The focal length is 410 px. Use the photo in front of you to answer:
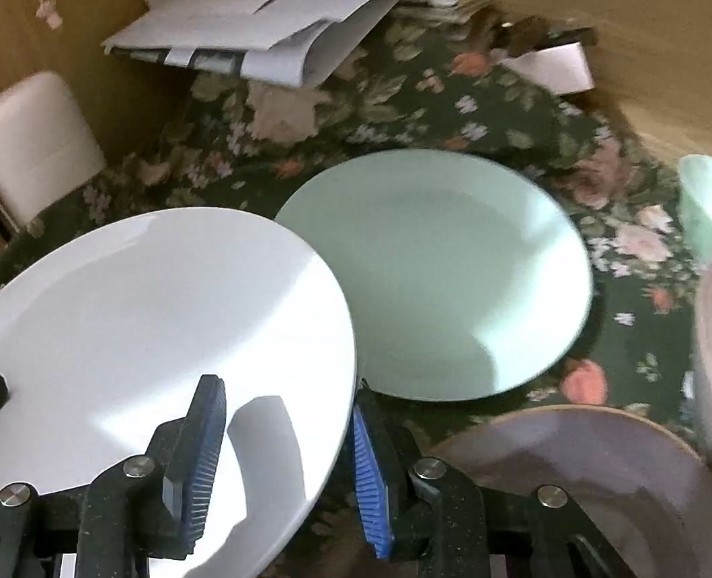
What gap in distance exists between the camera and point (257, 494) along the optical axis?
9.7cm

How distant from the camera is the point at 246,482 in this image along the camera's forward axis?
101 millimetres

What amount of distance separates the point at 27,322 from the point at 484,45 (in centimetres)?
32.4

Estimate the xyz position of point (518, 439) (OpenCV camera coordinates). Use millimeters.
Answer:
(64, 56, 144)

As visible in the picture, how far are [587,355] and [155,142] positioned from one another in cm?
34.1

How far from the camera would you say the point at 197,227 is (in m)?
0.17

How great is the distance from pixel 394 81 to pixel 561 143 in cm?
11.7

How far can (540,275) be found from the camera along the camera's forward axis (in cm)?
22.1

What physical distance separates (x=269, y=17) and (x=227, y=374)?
189mm

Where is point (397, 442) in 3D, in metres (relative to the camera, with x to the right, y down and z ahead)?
(0.011, 0.035, 0.091)

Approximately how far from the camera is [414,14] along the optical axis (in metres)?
0.22

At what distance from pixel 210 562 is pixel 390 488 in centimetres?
5.3

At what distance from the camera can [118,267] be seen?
0.17 metres

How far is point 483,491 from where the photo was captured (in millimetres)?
78

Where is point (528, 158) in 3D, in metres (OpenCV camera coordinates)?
(0.122, -0.087, 0.260)

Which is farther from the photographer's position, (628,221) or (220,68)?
(628,221)

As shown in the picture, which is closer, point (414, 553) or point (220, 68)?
point (414, 553)

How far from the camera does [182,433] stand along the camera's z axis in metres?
0.08

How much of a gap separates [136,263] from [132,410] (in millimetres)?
69

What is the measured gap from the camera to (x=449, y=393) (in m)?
0.17

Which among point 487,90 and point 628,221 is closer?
point 487,90

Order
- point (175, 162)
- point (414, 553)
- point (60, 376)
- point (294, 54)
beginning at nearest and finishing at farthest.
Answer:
1. point (414, 553)
2. point (60, 376)
3. point (294, 54)
4. point (175, 162)

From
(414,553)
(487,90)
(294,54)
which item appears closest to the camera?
(414,553)
